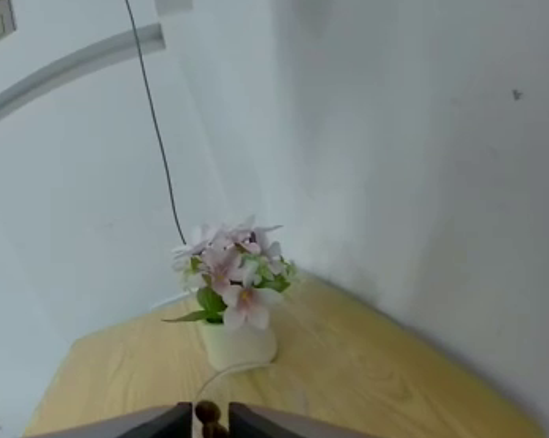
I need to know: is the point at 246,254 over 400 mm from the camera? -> No.
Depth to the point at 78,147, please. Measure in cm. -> Approx. 56.0 cm.
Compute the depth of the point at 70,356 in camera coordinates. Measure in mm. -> Approx. 351 mm.
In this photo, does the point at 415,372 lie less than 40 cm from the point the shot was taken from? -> Yes.
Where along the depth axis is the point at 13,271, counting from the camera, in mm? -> Approx. 461 mm.
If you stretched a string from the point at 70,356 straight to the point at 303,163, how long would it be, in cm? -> Approx. 67.6 cm.
